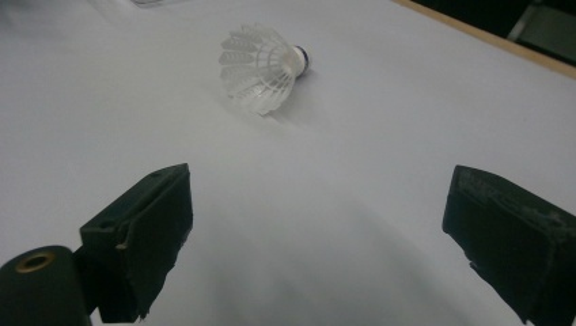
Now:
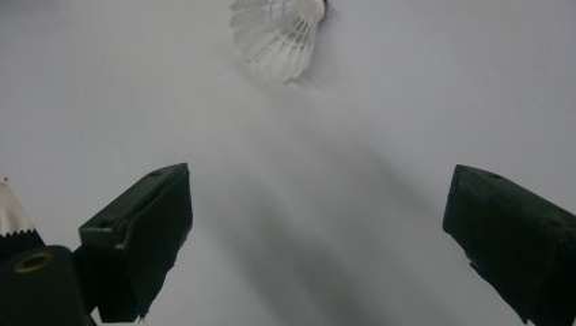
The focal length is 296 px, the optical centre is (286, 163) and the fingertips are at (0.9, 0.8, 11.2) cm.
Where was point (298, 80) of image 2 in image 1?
[276, 116]
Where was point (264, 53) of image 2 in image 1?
[247, 92]
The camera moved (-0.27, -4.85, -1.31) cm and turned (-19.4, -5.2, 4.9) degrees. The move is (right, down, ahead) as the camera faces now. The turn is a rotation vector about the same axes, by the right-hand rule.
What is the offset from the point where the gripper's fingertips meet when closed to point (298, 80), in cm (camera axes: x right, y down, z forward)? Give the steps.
Same point in image 1: (276, 116)
Lens distortion: small
Without the rotation = (276, 116) rotated by (19.4, 5.2, -4.9) degrees = (294, 3)
Disparity in y = 3 - 80 = -77 px
Pixels from centre = 3 - 163 = -160 px
Depth = (focal length × move down - pixels from centre × move ahead) / disparity = (296 × (-4.85) - (-160) × (-1.31)) / (-77) = (-1435.6 - 209.6) / (-77) = -1645.2 / (-77) = 21.4 cm
Right of the camera = (x - centre x) × depth / focal length = (298 - 286) × 21.4 / 296 = 0.9 cm
Down from the camera = (y - centre y) × depth / focal length = (80 - 163) × 21.4 / 296 = -6.0 cm
Offset = (right, down, depth) - fingertips = (0.9, -6.0, 21.4) - (0.9, 0.8, 11.2) = (0.0, -6.8, 10.2) cm
Between the fingers? no
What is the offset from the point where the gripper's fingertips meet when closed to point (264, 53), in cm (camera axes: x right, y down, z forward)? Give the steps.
Same point in image 1: (247, 92)
Lens distortion: small
Without the rotation = (247, 92) rotated by (19.4, 5.2, -4.9) degrees = (259, -24)
Disparity in y = -24 - 53 = -77 px
Pixels from centre = -24 - 163 = -187 px
Depth = (focal length × move down - pixels from centre × move ahead) / disparity = (296 × (-4.85) - (-187) × (-1.31)) / (-77) = (-1435.6 - 244.97) / (-77) = -1680.57 / (-77) = 21.8 cm
Right of the camera = (x - centre x) × depth / focal length = (264 - 286) × 21.8 / 296 = -1.6 cm
Down from the camera = (y - centre y) × depth / focal length = (53 - 163) × 21.8 / 296 = -8.1 cm
Offset = (right, down, depth) - fingertips = (-1.6, -8.1, 21.8) - (0.9, 0.8, 11.2) = (-2.5, -8.9, 10.6) cm
Between the fingers? no
